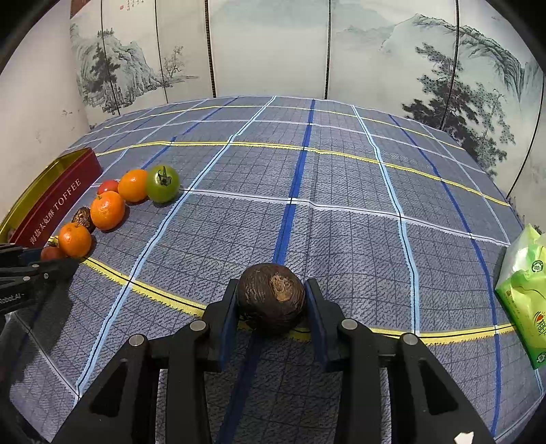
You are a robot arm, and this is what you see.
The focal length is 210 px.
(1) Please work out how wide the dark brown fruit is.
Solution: roughly 0.034 m
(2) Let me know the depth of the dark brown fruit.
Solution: roughly 0.095 m
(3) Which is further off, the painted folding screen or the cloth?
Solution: the painted folding screen
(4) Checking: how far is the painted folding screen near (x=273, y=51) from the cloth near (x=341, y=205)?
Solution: roughly 0.807 m
